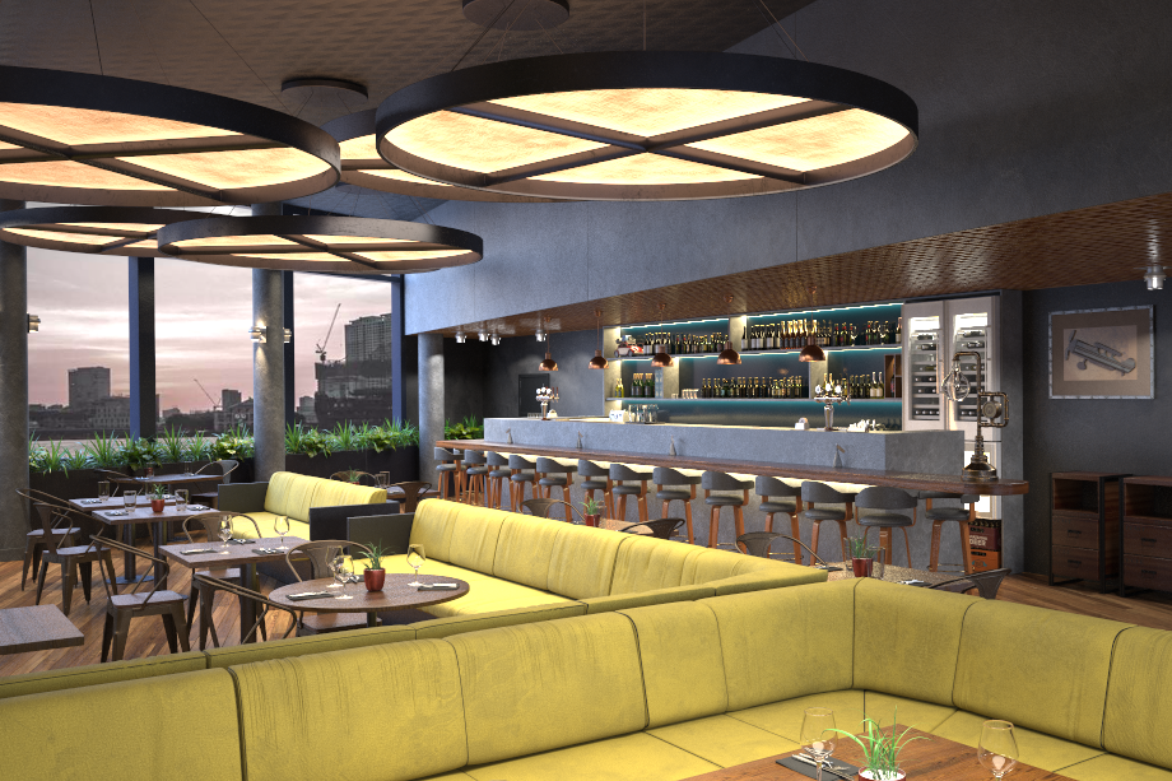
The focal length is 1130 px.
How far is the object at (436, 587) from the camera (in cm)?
588.1
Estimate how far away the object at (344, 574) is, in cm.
562.5
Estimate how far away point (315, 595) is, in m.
5.665
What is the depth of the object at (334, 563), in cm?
598.0
